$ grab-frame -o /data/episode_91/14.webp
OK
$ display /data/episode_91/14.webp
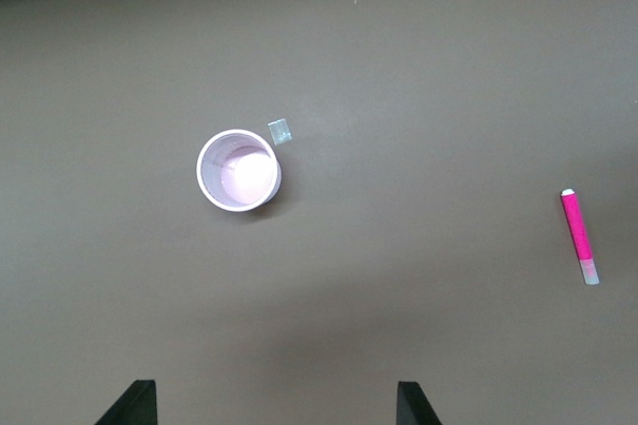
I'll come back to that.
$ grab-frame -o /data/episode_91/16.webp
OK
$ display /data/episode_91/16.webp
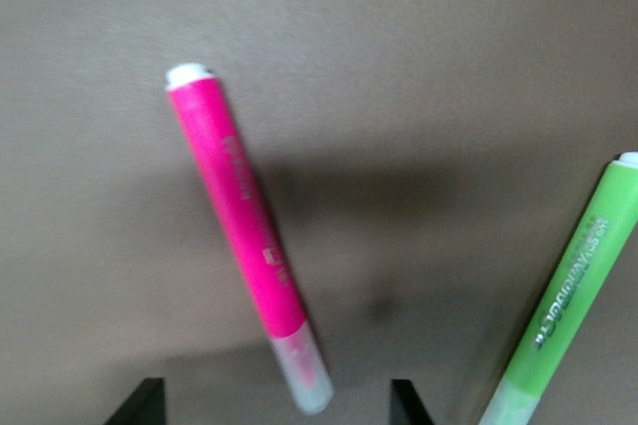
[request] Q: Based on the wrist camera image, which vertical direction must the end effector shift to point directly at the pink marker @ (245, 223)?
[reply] To face the pink marker @ (245, 223) head-on, the arm should shift in its camera frame up.
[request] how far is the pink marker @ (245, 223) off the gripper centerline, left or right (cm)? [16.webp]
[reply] To be in line with the pink marker @ (245, 223), the fingertips should slide 1.0 cm left.
